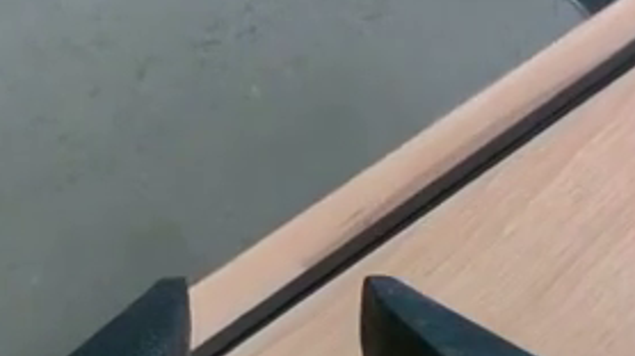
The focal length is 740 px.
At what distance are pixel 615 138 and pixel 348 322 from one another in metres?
0.098

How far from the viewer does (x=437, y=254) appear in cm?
19.7

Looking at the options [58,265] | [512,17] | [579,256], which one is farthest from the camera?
[512,17]

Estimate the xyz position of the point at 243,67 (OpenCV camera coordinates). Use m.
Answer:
(-0.133, -0.193, 1.290)

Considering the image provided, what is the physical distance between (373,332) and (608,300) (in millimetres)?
118

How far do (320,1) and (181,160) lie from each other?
1.348 ft

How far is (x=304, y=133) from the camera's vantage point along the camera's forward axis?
1.255m

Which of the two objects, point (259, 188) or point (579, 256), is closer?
point (579, 256)

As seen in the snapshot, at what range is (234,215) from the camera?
117.5 cm

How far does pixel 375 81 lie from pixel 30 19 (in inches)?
24.43

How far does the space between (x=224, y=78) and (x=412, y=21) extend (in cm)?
36.4

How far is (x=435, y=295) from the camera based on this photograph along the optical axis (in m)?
0.191

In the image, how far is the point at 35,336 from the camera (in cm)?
104.5

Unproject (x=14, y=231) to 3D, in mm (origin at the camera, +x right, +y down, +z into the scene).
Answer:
(-474, 84, 1104)

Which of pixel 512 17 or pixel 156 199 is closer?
pixel 156 199

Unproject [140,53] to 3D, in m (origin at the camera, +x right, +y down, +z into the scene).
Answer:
(-0.312, -0.218, 1.269)

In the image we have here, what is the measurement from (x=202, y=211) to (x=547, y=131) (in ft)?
3.223

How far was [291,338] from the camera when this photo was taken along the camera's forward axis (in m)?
0.184

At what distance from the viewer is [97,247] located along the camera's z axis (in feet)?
3.662

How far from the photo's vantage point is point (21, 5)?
1269 millimetres

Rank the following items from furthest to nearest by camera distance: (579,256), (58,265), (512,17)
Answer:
(512,17) > (58,265) > (579,256)

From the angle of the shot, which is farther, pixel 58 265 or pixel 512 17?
pixel 512 17

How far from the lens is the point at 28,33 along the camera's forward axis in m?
1.250
